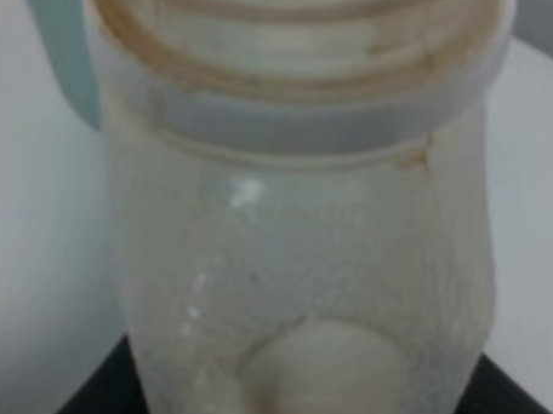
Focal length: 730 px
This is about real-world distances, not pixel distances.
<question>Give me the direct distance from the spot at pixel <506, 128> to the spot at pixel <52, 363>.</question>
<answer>18 cm</answer>
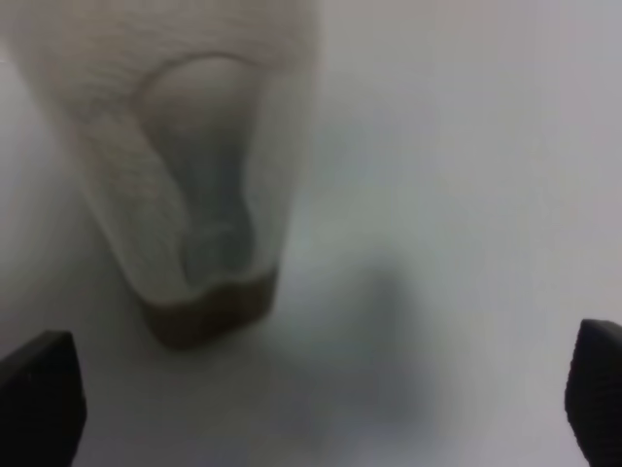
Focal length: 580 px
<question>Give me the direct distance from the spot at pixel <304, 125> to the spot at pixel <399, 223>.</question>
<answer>5 cm</answer>
